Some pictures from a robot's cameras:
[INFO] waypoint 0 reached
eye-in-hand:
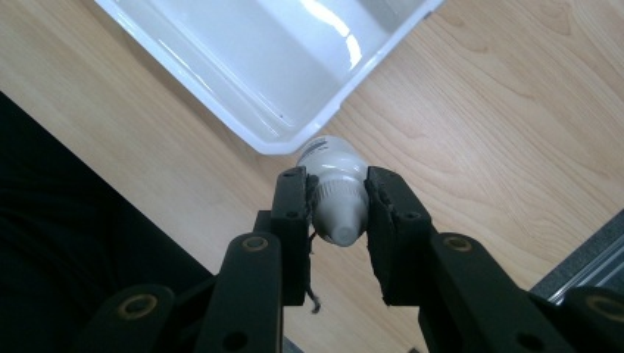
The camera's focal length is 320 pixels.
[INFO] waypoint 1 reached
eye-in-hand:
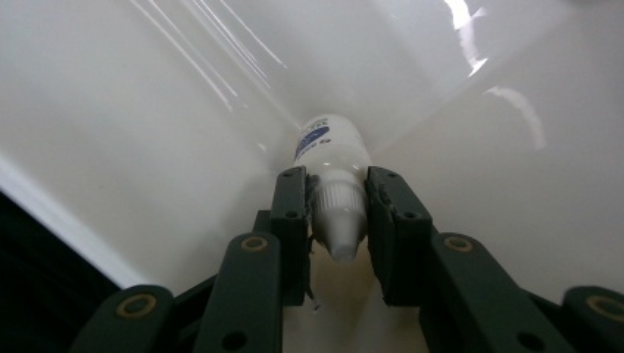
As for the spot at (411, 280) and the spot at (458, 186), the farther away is the spot at (458, 186).
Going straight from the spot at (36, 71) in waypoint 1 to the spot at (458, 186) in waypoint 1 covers 246mm.
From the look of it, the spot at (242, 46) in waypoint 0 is 302mm from the camera.
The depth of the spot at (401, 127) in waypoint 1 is 170mm.
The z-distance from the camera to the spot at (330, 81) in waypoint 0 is 305mm.
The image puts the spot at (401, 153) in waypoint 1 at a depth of 176mm.
